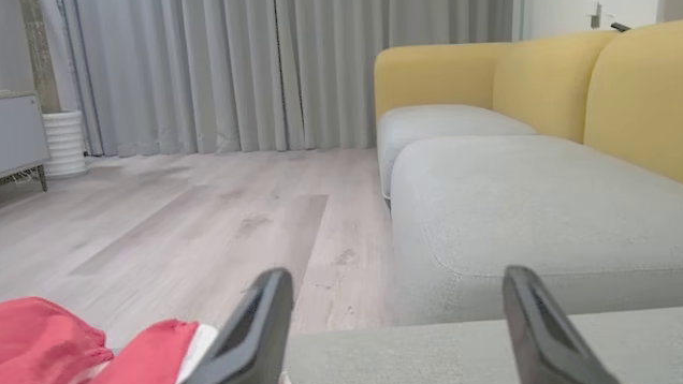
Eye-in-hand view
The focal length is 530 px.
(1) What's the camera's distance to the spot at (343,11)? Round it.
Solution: 3.6 m.
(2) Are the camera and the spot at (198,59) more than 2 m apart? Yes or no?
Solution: Yes.
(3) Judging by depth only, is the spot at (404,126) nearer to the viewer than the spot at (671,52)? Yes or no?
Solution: No.
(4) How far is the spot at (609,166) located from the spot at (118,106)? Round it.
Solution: 3.5 m.
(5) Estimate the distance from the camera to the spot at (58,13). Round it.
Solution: 3.6 m.
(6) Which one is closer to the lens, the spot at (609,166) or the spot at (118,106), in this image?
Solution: The spot at (609,166).
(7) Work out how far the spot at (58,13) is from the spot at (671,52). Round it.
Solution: 3.7 m.
